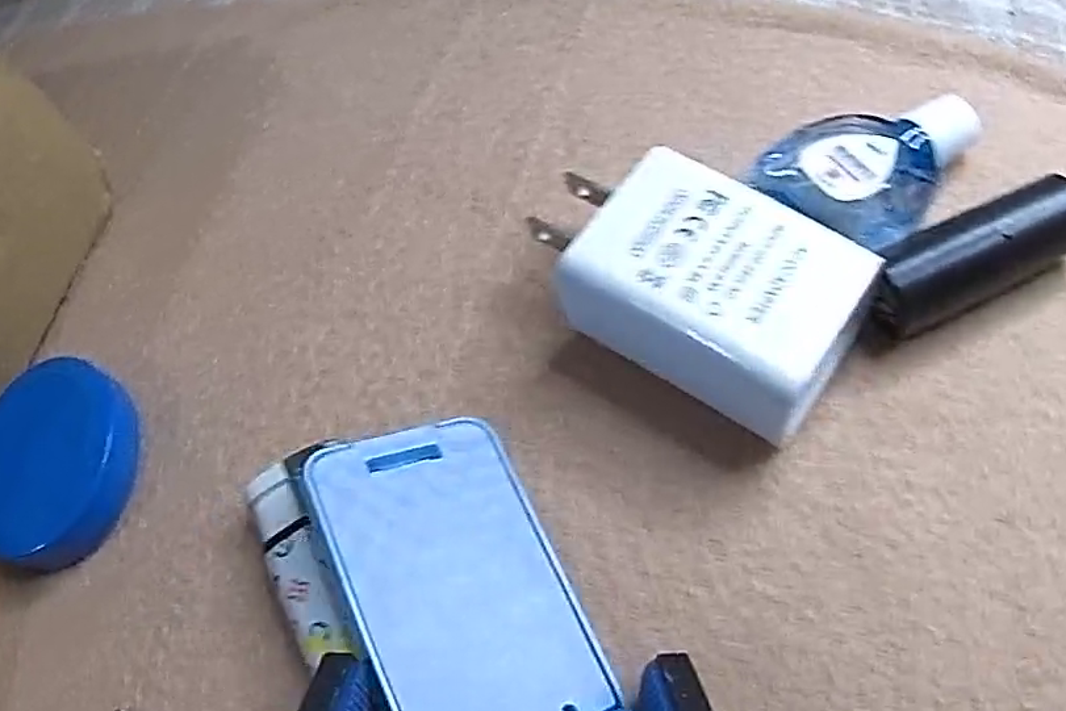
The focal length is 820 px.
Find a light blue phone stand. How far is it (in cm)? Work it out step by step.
Pixel: (465, 645)
Opposite edges: (376, 683), (577, 598)
Size in pixels = sqrt((577 - 376)**2 + (683 - 598)**2) = 218 px
Actual size ~ 3.5 cm
Depth = focal length * actual size / size in pixels = 820 * 3.5 / 218 = 13.2 cm
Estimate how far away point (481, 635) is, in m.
0.125
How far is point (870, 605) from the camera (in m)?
0.124
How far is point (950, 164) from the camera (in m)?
0.149
